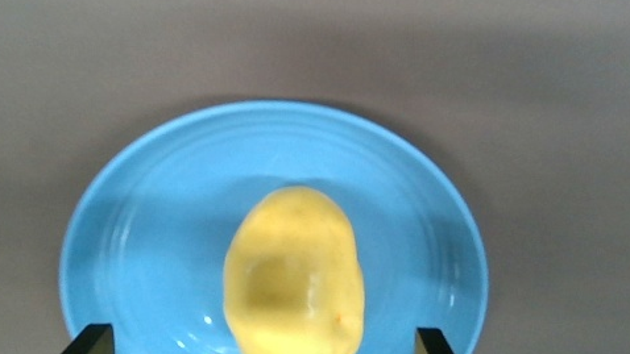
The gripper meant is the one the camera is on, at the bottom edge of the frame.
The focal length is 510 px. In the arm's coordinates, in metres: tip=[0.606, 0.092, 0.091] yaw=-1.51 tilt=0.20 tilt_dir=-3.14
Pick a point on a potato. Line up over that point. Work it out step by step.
Potato: at (293, 286)
Where the gripper would land: (274, 277)
Offset right in the picture ≈ 0.007 m
Offset up in the picture ≈ -0.003 m
Picture right, in the arm's axes = (cos(yaw), sin(yaw)) = (cos(-1.51), sin(-1.51)) = (0.061, -0.998)
Picture up, in the arm's axes = (-sin(yaw), cos(yaw)) = (0.998, 0.061)
Move = offset right · picture right + offset up · picture up = 0.007 · (0.061, -0.998) + (-0.003) · (0.998, 0.061) = (-0.003, -0.007) m
Goal = tip + move = (0.606, 0.092) + (-0.003, -0.007) = (0.603, 0.085) m
Length of the move = √((-0.003)² + (-0.007)²) = 0.008 m
Lined up before the move (within 0.02 m)? 0.008 < 0.02, so yes
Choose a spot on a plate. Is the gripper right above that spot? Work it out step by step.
Plate: at (127, 257)
Where the gripper would land: (274, 277)
Offset right in the picture ≈ -0.075 m
Offset up in the picture ≈ -0.016 m (measured in the arm's xy plane; from this camera angle, the point appears above the landing spot)
Picture right, in the arm's axes = (cos(yaw), sin(yaw)) = (cos(-1.51), sin(-1.51)) = (0.061, -0.998)
Picture up, in the arm's axes = (-sin(yaw), cos(yaw)) = (0.998, 0.061)
Move = offset right · picture right + offset up · picture up = -0.075 · (0.061, -0.998) + (-0.016) · (0.998, 0.061) = (-0.021, 0.074) m
Goal = tip + move = (0.606, 0.092) + (-0.021, 0.074) = (0.585, 0.166) m
Length of the move = √((-0.021)² + 0.074²) = 0.077 m
Lined up (within 0.02 m)? 0.077 ≥ 0.02, so no
